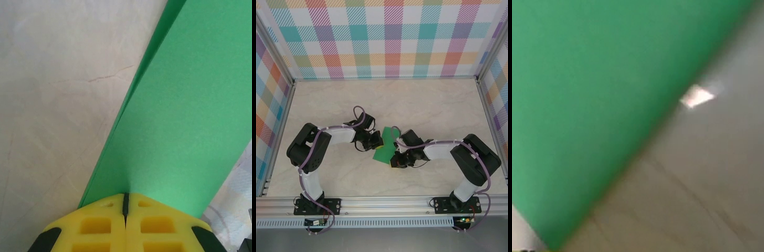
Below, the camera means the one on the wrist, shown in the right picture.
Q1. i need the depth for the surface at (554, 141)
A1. 7.9 centimetres

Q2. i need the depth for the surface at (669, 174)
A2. 6.9 centimetres

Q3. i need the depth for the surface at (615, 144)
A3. 7.2 centimetres

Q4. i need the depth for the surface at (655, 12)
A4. 6.2 centimetres

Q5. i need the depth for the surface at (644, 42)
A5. 6.4 centimetres

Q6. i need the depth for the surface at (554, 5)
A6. 6.9 centimetres

